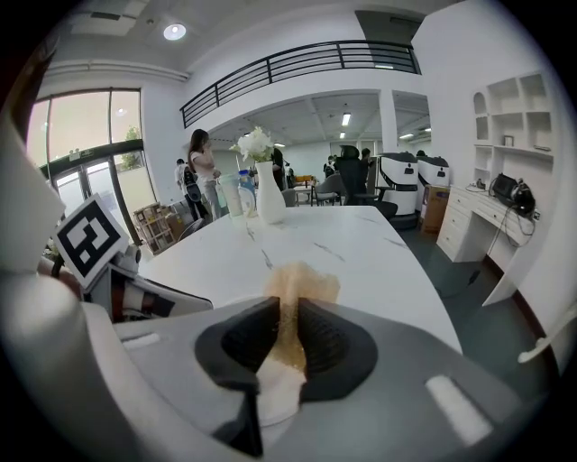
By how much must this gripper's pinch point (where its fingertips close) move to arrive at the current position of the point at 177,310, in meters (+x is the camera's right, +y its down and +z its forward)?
(-0.122, 0.040, 0.011)

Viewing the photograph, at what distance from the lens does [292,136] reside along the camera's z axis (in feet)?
16.052

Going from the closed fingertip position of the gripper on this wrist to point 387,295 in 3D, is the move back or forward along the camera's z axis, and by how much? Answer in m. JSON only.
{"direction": "forward", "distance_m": 0.059}

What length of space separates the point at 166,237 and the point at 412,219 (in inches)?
175.38

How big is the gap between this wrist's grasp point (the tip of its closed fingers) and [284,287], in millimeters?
10

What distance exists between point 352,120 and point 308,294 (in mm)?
5630

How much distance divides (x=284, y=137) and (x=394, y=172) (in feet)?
15.864

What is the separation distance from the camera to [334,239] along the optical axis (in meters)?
0.330

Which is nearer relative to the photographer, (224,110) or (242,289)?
(242,289)

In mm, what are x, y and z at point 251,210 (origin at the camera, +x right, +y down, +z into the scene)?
(-162, -87, 566)

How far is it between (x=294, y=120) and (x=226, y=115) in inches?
85.44

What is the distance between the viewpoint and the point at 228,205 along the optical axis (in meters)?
0.611

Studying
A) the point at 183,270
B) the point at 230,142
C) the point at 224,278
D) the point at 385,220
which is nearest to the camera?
the point at 224,278

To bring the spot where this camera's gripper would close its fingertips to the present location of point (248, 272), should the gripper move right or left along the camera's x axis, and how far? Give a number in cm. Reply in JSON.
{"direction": "left", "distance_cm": 7.3}

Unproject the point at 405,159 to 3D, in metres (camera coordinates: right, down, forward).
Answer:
(1.537, -0.948, 1.344)

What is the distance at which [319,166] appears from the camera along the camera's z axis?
18.289 ft

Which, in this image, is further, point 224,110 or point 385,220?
point 224,110

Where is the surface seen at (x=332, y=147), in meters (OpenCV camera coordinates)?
(1.874, -3.612, 5.201)

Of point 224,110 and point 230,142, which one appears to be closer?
point 224,110

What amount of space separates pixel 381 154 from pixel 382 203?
77.0 centimetres

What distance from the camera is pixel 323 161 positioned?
538.1cm

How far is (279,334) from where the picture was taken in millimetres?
97

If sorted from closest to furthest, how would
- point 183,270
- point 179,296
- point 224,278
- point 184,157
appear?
point 179,296
point 224,278
point 183,270
point 184,157

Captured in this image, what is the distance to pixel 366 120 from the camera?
11.466ft

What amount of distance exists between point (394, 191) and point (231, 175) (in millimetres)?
1945

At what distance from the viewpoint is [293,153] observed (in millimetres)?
5508

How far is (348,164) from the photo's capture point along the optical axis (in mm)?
1429
